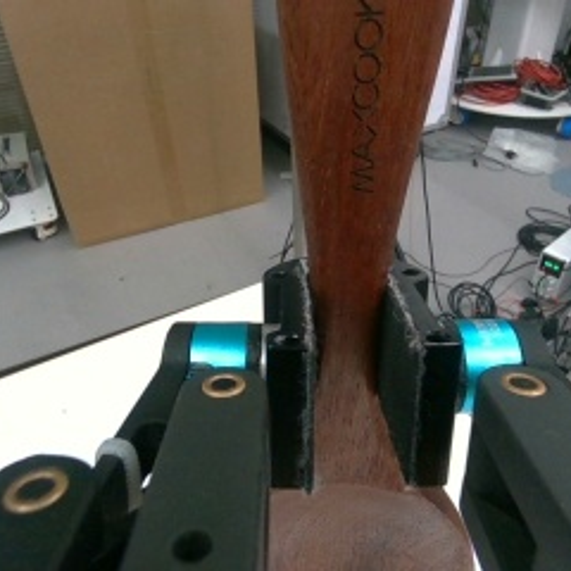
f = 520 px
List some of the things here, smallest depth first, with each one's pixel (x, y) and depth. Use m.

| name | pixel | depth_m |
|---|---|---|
| blue tape roll | [488, 343] | 0.099 |
| blue tape roll | [217, 346] | 0.103 |
| coiled black cable | [467, 300] | 1.543 |
| coiled black cable | [534, 236] | 1.842 |
| red cable bundle | [531, 70] | 2.468 |
| red cable bundle | [493, 91] | 2.529 |

